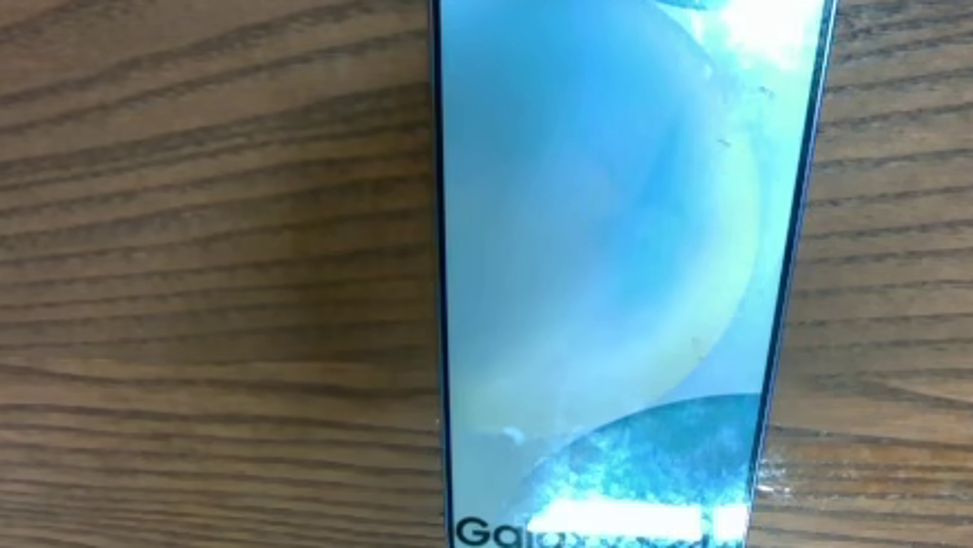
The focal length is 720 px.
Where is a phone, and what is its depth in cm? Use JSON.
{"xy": [628, 72], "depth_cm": 13.7}
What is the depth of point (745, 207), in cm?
14.7
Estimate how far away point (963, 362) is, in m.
0.167
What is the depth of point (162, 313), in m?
0.172
